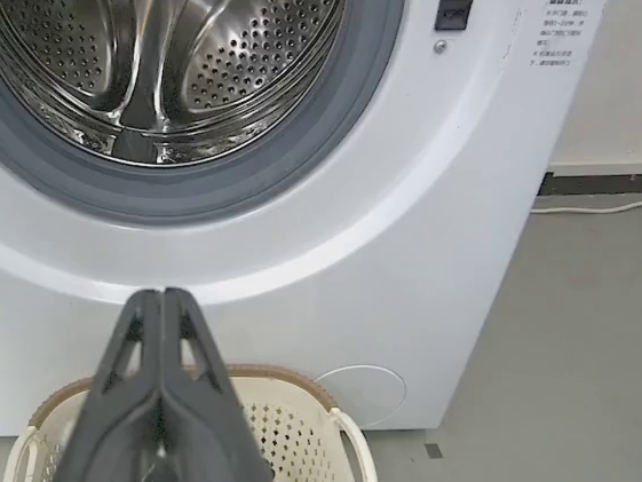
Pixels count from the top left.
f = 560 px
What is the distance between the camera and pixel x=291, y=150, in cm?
It's about 45.8 cm away.

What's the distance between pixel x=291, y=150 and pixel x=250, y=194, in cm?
5.0 cm

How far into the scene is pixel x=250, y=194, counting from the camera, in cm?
It's roughly 47.4 cm from the lens.

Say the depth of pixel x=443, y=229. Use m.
About 0.509 m from the camera.

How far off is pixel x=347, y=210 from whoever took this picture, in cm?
Around 50.0 cm.

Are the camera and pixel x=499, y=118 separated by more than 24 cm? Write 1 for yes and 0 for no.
1

